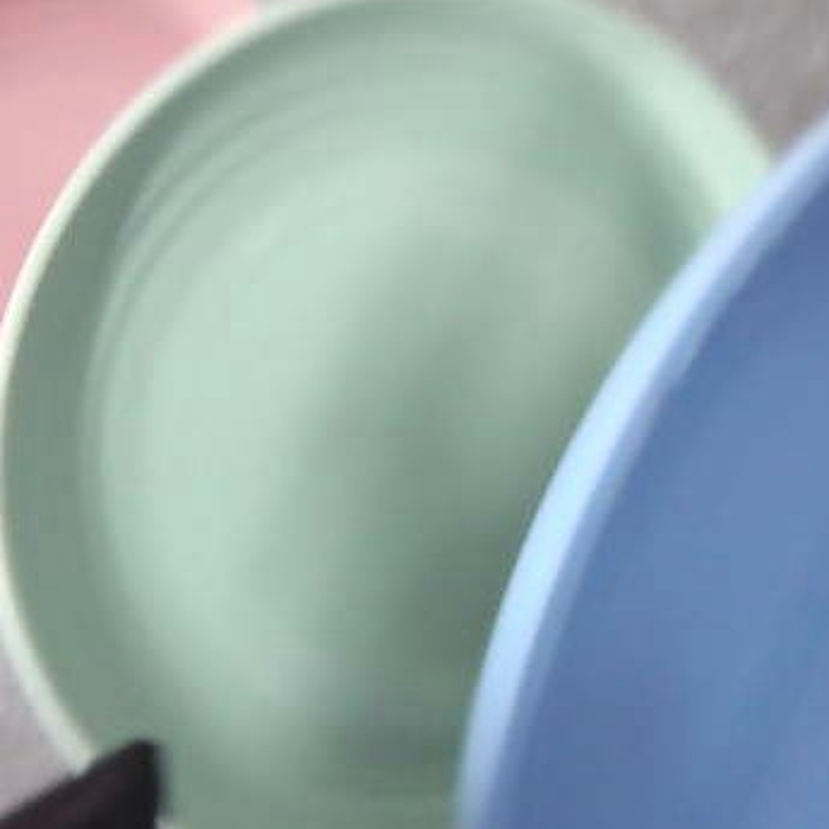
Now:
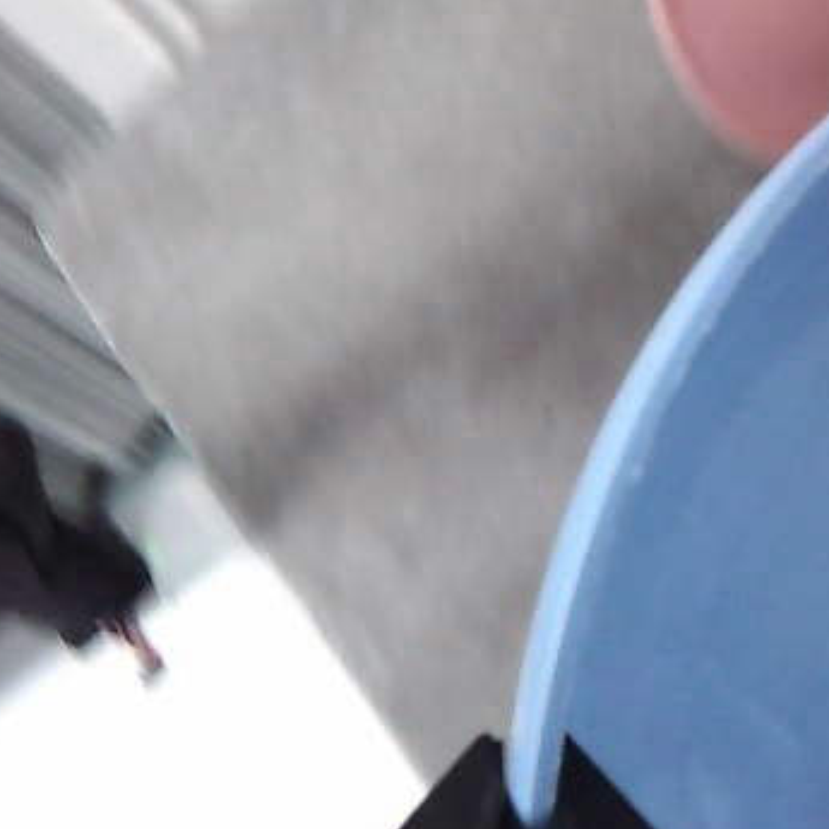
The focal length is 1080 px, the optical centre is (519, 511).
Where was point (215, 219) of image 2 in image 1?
out of view
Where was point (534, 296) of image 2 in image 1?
[28, 771]
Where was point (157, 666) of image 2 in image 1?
out of view
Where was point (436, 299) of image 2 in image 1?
out of view
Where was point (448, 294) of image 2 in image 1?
out of view
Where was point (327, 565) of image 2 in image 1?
out of view
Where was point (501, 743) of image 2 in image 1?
on the gripper
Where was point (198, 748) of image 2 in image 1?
out of view
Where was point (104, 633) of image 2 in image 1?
out of view
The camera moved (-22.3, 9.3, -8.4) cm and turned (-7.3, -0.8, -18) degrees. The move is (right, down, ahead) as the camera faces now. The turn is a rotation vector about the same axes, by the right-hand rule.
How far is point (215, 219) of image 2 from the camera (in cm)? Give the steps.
Match in image 1: out of view, so can't triangulate
Estimated depth ≈ 70.2 cm
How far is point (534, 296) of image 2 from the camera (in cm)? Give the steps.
Match in image 1: (28, 771)
Lens distortion: small
Corrected for the turn = (28, 771) rotated by (7.3, 0.8, 18) degrees = (18, 473)
Parallax in x = 18 − 534 = -516 px
Pixels from centre = 18 − 519 = -501 px
Depth = (focal length × move right − pixels from centre × move ahead) ÷ parallax = (1080 × (-22.3) − (-501) × (-8.4)) ÷ (-516) = (-24084 − 4208.4) ÷ (-516) = -28292.4 ÷ (-516) = 54.8 cm
